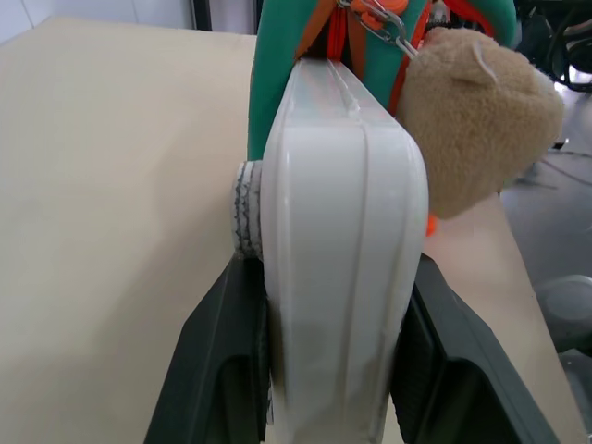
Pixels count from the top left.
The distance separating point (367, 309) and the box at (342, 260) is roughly 1.0 cm.
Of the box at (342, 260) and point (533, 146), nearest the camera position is the box at (342, 260).
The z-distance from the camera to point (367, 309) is 6.0 cm.
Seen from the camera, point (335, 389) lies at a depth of 6.8 cm.
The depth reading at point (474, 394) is 5.6 cm.
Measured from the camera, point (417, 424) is 6.1 cm away.
